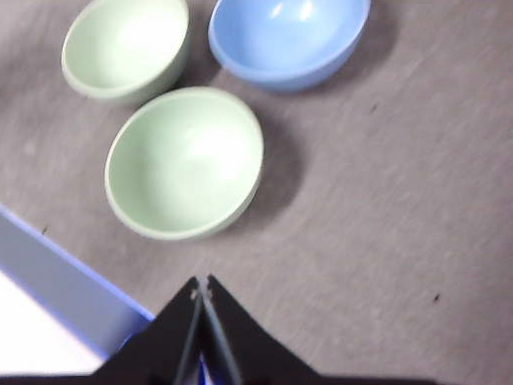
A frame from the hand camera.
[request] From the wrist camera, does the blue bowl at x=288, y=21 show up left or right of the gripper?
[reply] Looks like right.
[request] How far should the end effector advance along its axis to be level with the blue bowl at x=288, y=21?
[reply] Approximately 36.1 cm.
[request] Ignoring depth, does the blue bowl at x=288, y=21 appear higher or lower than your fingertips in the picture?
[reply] The blue bowl at x=288, y=21 is higher in the picture.
